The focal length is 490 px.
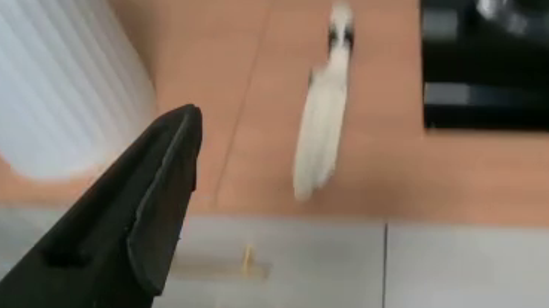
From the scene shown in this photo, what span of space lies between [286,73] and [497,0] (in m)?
0.262

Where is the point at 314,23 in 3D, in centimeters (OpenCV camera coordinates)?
(4.7, -15.0, 55.1)

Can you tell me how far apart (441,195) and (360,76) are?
15.5cm

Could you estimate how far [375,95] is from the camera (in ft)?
1.561

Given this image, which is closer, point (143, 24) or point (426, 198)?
point (426, 198)

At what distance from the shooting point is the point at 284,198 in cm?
43.1

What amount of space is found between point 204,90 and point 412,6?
0.253 m

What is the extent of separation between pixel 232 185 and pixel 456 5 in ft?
1.068

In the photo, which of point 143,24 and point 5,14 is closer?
point 5,14

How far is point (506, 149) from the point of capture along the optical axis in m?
0.420

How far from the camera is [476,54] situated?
19.11 inches

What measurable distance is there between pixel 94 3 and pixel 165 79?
0.115 metres

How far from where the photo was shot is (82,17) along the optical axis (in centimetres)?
43.2

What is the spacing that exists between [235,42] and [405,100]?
20.4 cm

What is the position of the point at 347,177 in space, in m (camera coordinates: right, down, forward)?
(0.065, 0.021, 0.430)

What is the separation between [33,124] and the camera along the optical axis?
0.443m

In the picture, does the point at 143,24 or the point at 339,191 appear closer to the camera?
the point at 339,191

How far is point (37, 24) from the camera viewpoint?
0.399 meters

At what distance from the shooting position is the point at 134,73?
51.2 cm

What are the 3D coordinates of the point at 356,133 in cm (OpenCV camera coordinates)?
(7.8, -2.0, 45.4)

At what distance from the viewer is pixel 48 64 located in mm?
422
